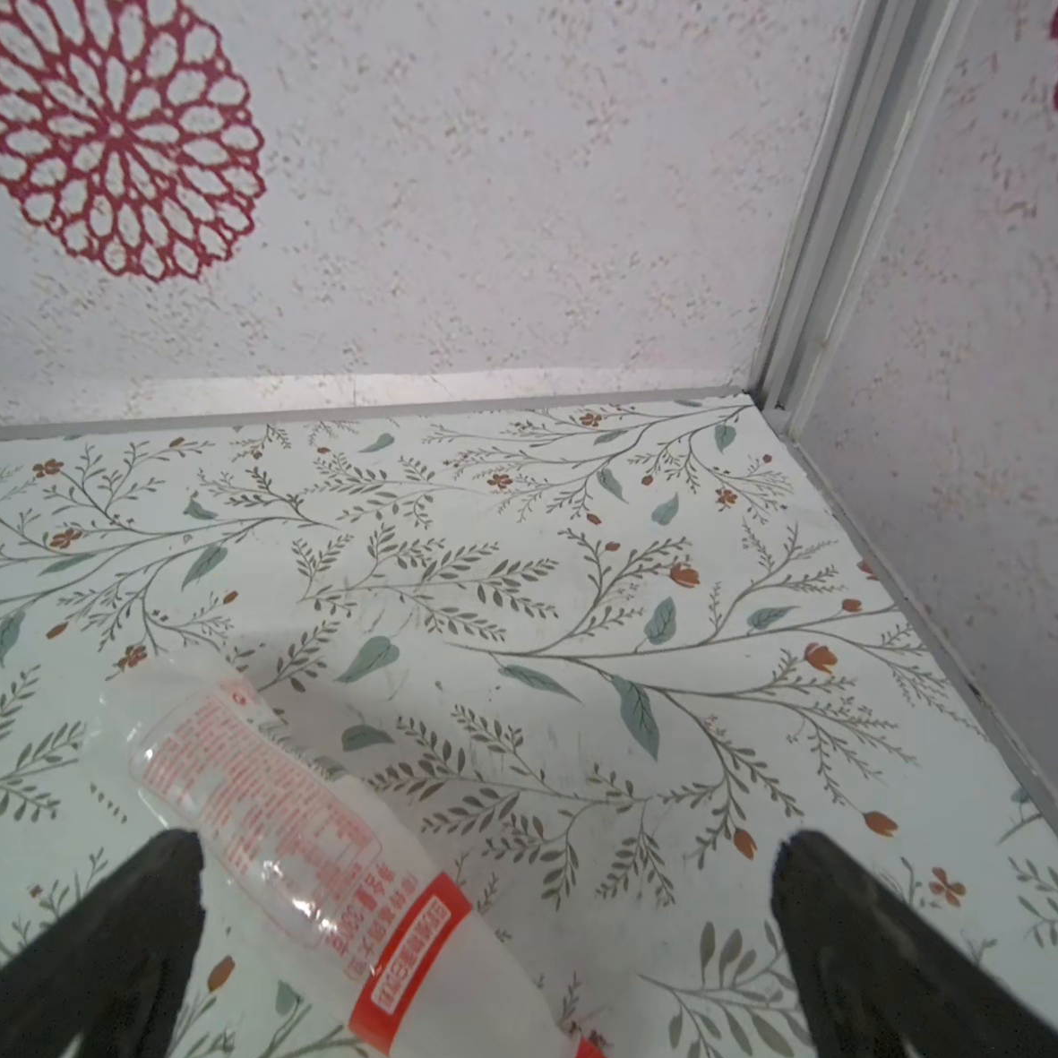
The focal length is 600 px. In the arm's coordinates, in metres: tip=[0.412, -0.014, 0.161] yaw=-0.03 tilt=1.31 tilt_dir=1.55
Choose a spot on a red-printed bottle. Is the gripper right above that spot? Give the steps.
Red-printed bottle: pixel (273, 799)
Where the gripper would land: (505, 1045)
Gap right in the image ≈ -0.074 m
Gap up in the image ≈ 0.054 m
Image right, in the arm's axes = (cos(yaw), sin(yaw)) = (cos(-0.03), sin(-0.03)) = (1.000, -0.030)
Image up, in the arm's axes = (-sin(yaw), cos(yaw)) = (0.030, 1.000)
Move = gap right × image right + gap up × image up = -0.074 × (1.000, -0.030) + 0.054 × (0.030, 1.000) = (-0.072, 0.056) m
Goal = tip + move = (0.412, -0.014) + (-0.072, 0.056) = (0.340, 0.042) m
Distance to move = √((-0.072)² + 0.056²) = 0.091 m
Lined up (within 0.02 m)? 0.091 ≥ 0.02, so no
